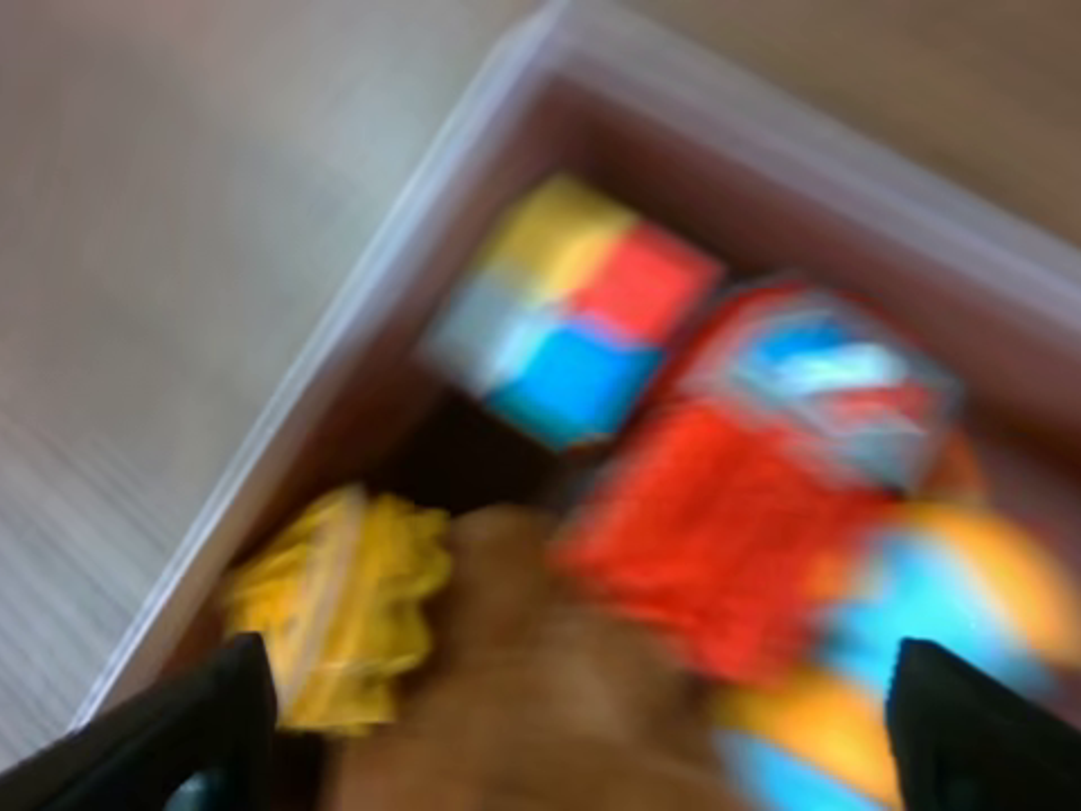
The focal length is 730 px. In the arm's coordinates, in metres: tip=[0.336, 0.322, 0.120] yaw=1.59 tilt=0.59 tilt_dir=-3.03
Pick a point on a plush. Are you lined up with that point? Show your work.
Plush: pixel (552, 717)
Spot straight below the gripper: (603, 618)
Error right in the picture ≈ -0.009 m
Error up in the picture ≈ -0.019 m
Picture right, in the arm's axes = (cos(yaw), sin(yaw)) = (cos(1.59), sin(1.59)) = (-0.019, 1.000)
Picture up, in the arm's axes = (-sin(yaw), cos(yaw)) = (-1.000, -0.019)
Move = error right · picture right + error up · picture up = -0.009 · (-0.019, 1.000) + (-0.019) · (-1.000, -0.019) = (0.019, -0.009) m
New position = tip + move = (0.336, 0.322) + (0.019, -0.009) = (0.355, 0.313) m
Length of the move = √(0.019² + (-0.009)²) = 0.021 m
Lined up (within 0.02 m)? 0.021 ≥ 0.02, so no
